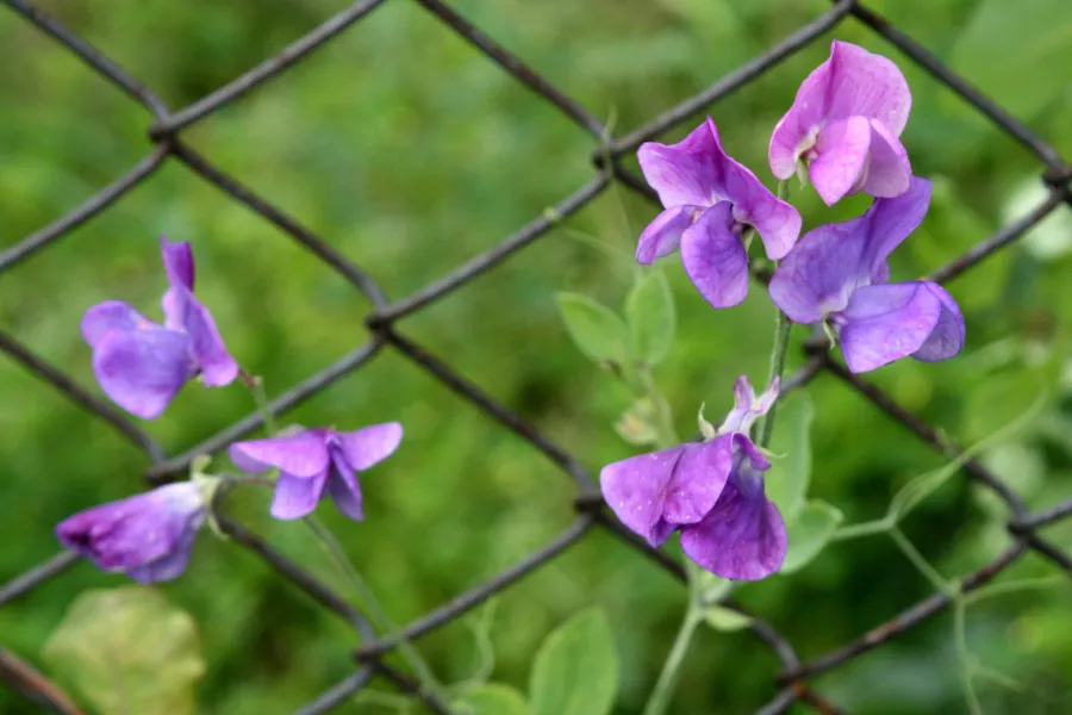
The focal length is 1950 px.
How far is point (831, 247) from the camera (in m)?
0.336
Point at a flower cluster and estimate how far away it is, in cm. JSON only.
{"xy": [801, 288], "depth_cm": 33.4}
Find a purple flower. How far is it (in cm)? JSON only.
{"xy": [706, 496], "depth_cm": 33.1}
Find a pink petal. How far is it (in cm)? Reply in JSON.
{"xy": [716, 257], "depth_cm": 33.0}
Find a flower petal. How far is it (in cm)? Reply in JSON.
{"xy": [846, 256], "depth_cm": 33.8}
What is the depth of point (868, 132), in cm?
32.4
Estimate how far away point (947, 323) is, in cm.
34.0
